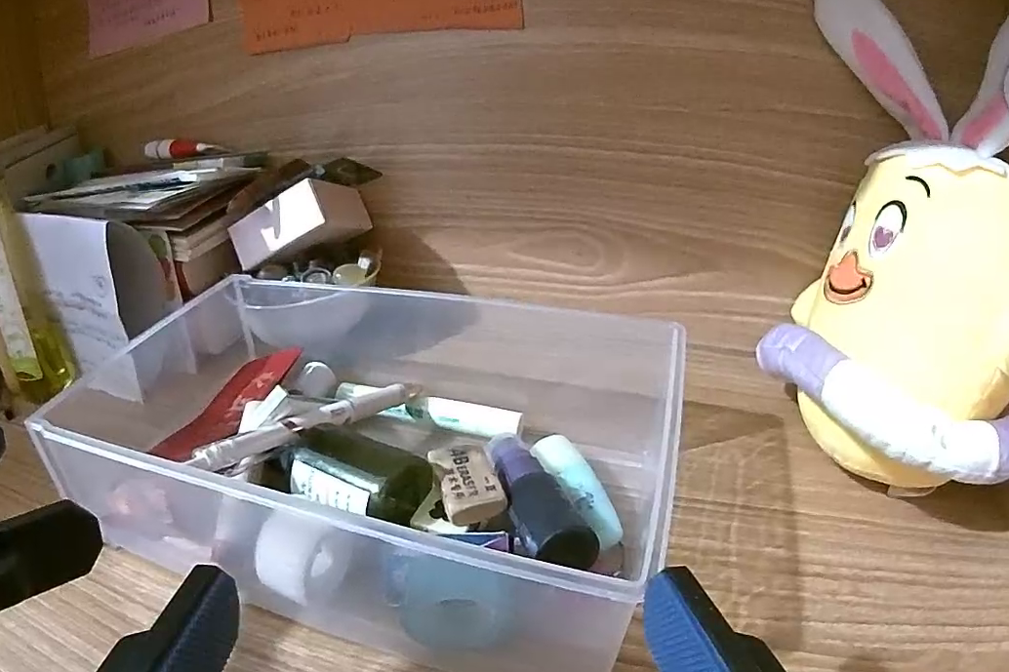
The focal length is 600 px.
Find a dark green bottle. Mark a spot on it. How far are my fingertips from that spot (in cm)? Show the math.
Where the fingertips would meet: at (443, 587), depth ~ 12.9 cm
Dark green bottle: at (343, 470), depth ~ 24.4 cm
Forward = object depth - fingertip depth = 24.4 - 12.9 = 11.5 cm
Right of the fingertips ~ -4.0 cm
Down from the fingertips ~ -1.6 cm
Straight-line distance = sqrt(forward**2 + right**2 + down**2) = sqrt(11.5**2 + (-4.0)**2 + (-1.6)**2) = 12.3 cm
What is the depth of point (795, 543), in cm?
23.8
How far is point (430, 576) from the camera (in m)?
0.170
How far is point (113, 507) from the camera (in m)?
0.234
